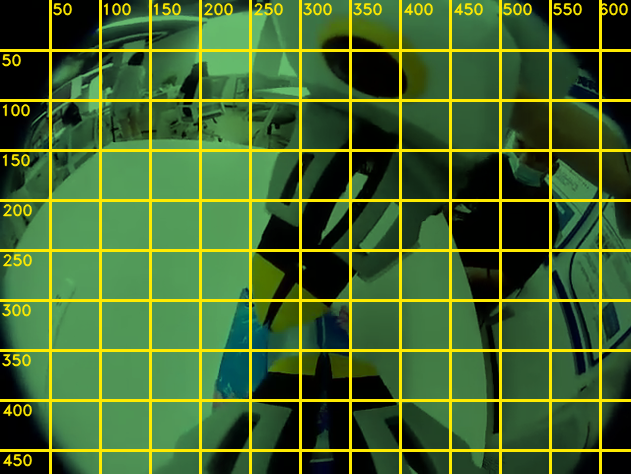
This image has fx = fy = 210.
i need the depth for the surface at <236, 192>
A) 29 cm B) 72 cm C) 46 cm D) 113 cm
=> A
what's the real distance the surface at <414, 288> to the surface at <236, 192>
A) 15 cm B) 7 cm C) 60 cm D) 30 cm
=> D
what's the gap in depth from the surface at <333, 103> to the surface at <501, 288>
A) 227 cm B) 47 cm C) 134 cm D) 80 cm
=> B
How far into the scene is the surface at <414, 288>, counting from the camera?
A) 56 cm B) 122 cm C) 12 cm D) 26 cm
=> D
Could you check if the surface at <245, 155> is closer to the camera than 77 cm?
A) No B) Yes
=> B
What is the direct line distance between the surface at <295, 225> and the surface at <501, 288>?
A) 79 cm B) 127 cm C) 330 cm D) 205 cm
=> A
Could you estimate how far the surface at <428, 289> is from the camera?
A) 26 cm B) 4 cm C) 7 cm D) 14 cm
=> A
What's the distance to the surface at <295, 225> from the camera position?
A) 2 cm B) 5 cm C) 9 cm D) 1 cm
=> C
